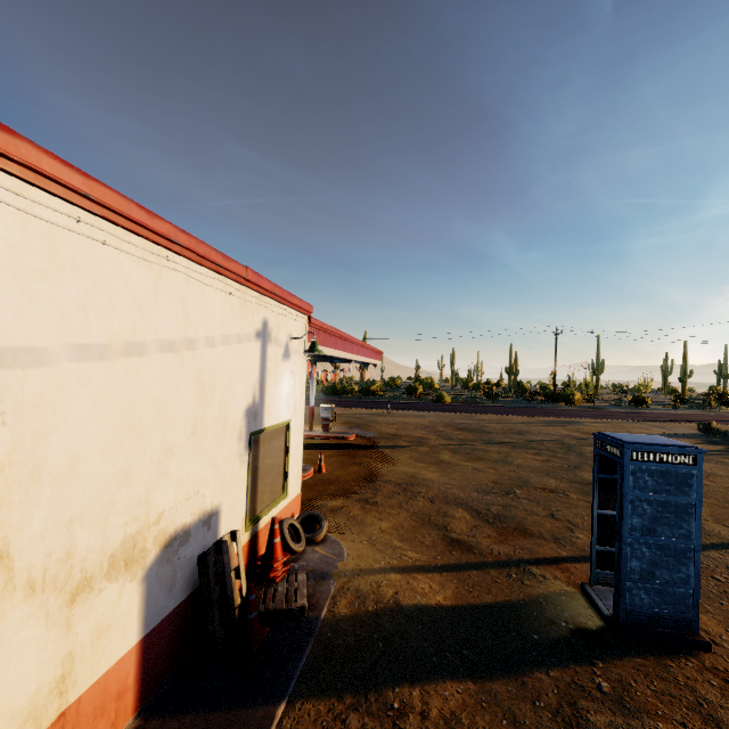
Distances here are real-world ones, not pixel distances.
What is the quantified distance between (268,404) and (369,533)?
12.7ft

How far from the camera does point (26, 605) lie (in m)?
2.62

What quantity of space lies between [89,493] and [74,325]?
1.42 metres

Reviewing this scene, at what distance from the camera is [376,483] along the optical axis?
1175 centimetres

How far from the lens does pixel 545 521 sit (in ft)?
29.9

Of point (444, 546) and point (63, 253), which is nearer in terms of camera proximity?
point (63, 253)

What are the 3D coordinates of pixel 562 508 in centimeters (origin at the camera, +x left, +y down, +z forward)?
(-539, 393, 994)

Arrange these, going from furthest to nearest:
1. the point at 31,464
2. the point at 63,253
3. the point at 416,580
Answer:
the point at 416,580 → the point at 63,253 → the point at 31,464

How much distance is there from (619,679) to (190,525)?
5499mm

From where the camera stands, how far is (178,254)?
4.01 metres

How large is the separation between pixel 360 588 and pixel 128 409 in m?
4.68

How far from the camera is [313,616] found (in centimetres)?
530

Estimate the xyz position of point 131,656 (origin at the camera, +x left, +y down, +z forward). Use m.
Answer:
(2.30, 2.88, 3.60)

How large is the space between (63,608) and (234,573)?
2619mm

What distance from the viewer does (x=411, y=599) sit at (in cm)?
570

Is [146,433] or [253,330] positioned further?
[253,330]

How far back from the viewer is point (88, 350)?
9.89 ft

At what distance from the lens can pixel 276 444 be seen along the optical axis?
7.02 meters

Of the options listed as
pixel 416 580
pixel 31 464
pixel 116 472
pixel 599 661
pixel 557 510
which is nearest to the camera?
pixel 31 464

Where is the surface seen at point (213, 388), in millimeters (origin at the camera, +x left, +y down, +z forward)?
(1988, 323, 4801)

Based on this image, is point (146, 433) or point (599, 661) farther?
point (599, 661)

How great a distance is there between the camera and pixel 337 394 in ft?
136

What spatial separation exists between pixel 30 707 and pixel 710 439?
91.4 feet
